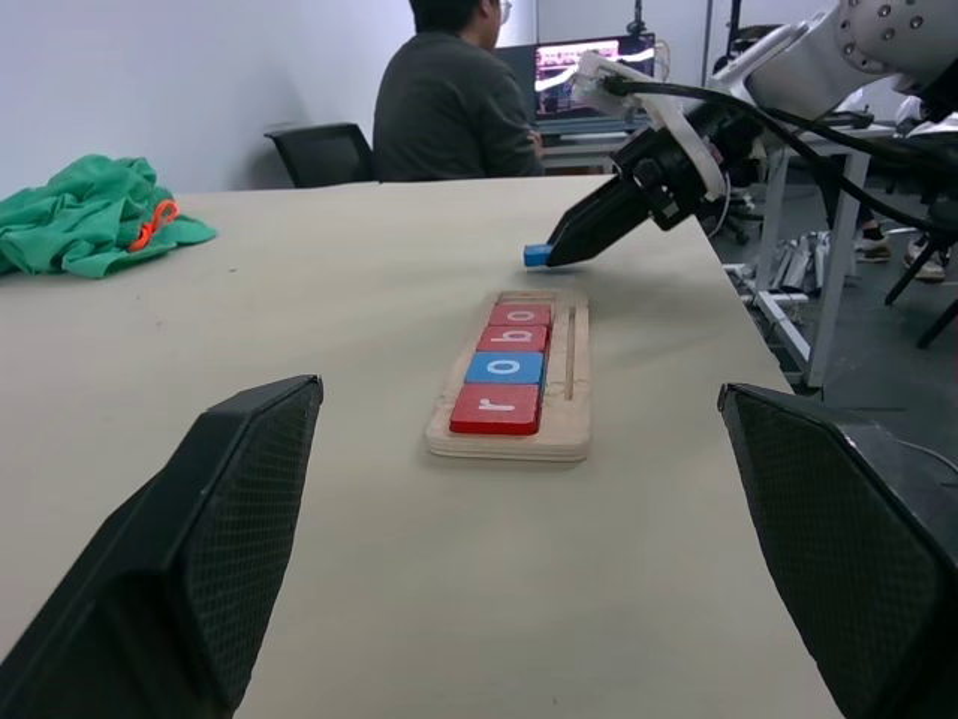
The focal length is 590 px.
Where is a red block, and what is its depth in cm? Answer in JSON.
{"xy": [487, 408], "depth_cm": 22.0}
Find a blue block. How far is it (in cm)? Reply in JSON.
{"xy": [494, 367], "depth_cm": 25.1}
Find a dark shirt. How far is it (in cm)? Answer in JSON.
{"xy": [451, 113], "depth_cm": 103.0}
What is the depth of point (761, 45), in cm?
32.2
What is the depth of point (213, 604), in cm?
6.2
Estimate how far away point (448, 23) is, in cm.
103.0
